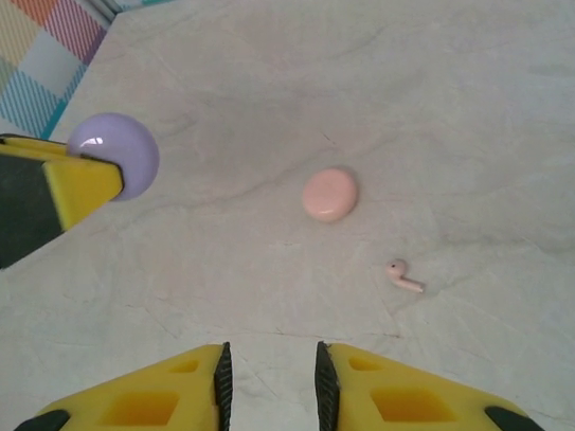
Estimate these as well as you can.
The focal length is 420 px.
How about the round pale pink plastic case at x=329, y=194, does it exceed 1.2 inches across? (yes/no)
yes
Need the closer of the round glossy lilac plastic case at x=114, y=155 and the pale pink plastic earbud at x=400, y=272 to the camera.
round glossy lilac plastic case
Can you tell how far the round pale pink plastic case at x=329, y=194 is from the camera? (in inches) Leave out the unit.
14.3
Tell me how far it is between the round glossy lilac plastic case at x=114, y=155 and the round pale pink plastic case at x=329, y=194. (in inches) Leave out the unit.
7.8
